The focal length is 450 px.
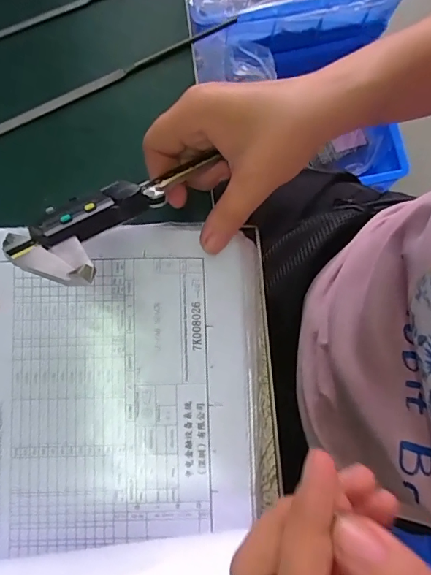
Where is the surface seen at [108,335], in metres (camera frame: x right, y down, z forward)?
(-0.064, 0.028, 0.263)

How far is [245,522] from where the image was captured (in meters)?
0.256

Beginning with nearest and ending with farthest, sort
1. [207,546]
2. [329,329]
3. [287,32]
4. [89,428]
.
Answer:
[207,546] < [89,428] < [329,329] < [287,32]

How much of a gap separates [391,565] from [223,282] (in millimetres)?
165

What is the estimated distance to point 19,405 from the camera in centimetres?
25.6

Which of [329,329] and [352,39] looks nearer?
[329,329]

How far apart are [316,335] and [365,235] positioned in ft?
0.309

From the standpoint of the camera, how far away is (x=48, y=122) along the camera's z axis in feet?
0.999

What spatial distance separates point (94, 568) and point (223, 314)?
14.8 cm

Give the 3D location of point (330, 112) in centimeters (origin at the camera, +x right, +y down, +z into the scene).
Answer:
(6.1, -9.4, 24.9)

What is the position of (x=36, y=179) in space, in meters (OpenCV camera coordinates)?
(-0.123, -0.073, 0.302)

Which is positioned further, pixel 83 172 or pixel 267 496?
pixel 83 172

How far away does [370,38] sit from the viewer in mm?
932

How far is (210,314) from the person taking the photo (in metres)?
0.270

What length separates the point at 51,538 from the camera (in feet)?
0.819

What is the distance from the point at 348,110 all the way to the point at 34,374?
23.1 centimetres

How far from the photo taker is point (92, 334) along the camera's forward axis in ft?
0.862

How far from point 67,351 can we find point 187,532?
12.2 centimetres

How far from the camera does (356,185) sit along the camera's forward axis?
556 millimetres

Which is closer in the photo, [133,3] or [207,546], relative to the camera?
[207,546]

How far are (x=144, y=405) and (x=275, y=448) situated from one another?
0.086 m

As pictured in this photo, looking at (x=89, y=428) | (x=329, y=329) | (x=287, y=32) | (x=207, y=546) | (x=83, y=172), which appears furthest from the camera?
(x=287, y=32)

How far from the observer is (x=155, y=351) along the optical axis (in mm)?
265
